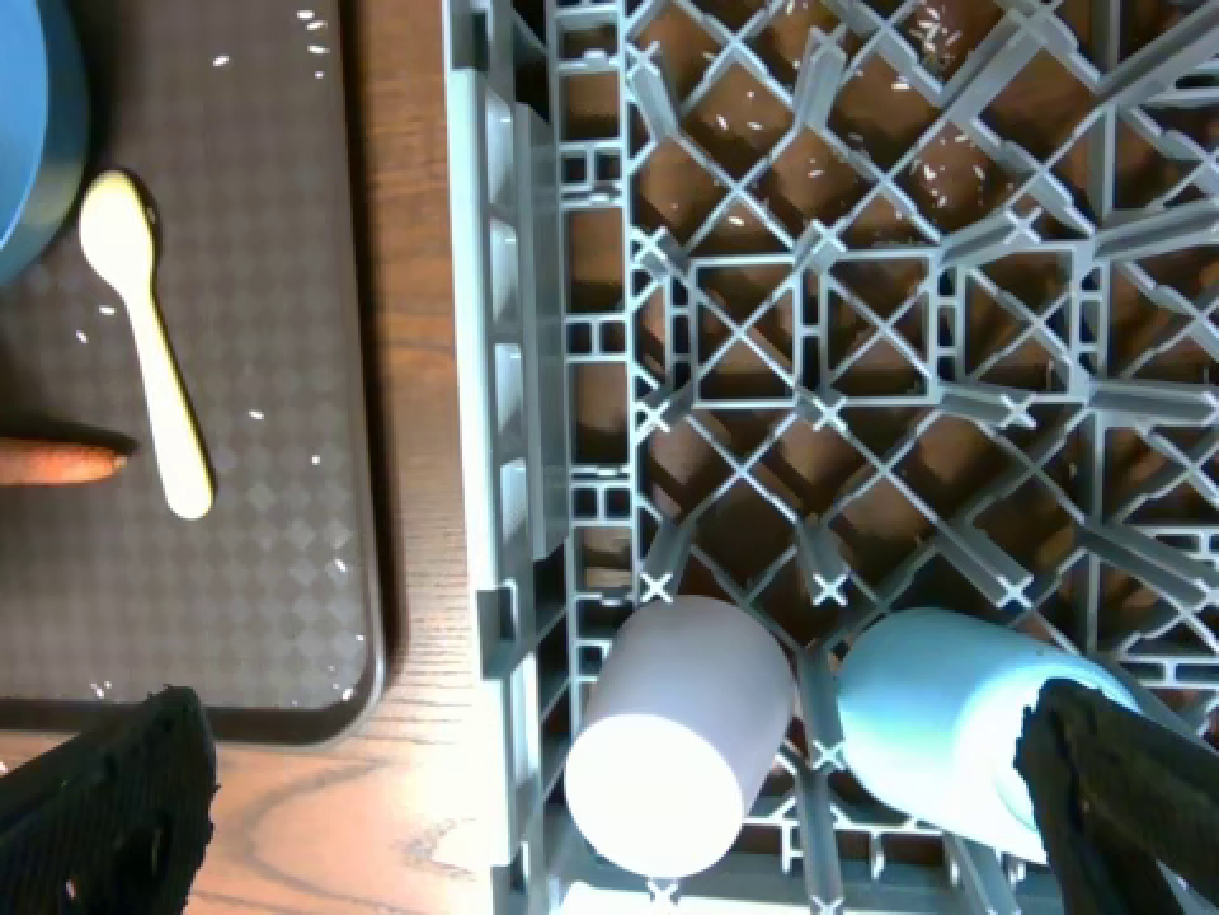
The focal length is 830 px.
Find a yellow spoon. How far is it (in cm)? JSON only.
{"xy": [115, 232], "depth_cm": 36.7}
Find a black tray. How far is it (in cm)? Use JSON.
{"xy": [59, 601], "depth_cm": 40.6}
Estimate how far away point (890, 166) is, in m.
0.313
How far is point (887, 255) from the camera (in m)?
0.306
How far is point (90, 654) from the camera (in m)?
0.407
